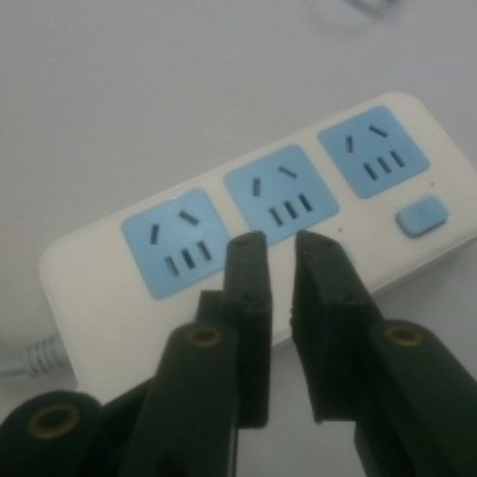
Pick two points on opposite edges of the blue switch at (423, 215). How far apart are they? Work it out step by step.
True size: about 1.8 cm
Edge pixels: (399, 228), (442, 207)
Size in pixels = sqrt((442 - 399)^2 + (228 - 207)^2) = 48 px
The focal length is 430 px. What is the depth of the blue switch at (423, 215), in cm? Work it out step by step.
Distance = focal length * true size / size in pixels = 430 * 1.8 / 48 = 16.1 cm
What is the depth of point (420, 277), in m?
0.182
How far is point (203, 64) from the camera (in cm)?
22.5
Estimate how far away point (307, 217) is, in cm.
16.0
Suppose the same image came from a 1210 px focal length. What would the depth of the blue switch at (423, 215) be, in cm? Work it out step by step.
Distance = focal length * true size / size in pixels = 1210 * 1.8 / 48 = 45.4 cm
